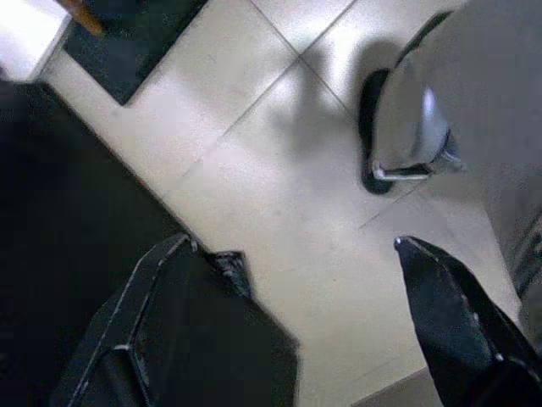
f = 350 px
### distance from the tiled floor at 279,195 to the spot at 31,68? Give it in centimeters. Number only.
48.7

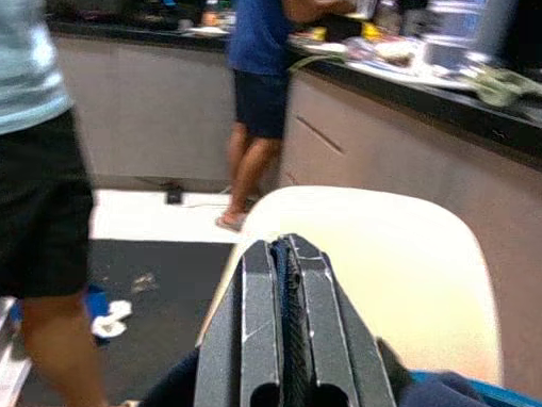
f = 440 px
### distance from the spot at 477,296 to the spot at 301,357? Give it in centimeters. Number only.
51.8

